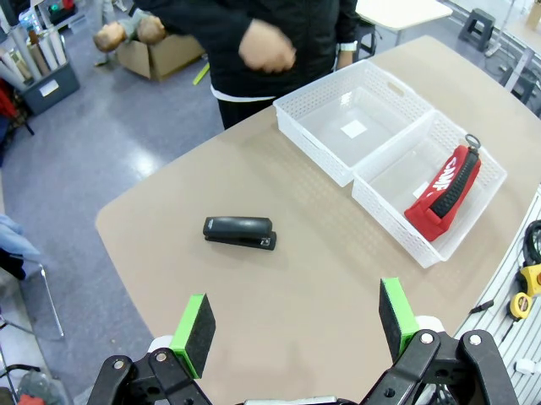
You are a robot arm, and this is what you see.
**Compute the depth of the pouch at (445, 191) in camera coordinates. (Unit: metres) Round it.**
0.45 m or so.

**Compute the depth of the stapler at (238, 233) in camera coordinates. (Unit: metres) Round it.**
0.47 m or so.

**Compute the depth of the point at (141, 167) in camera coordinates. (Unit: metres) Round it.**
1.76 m or so.

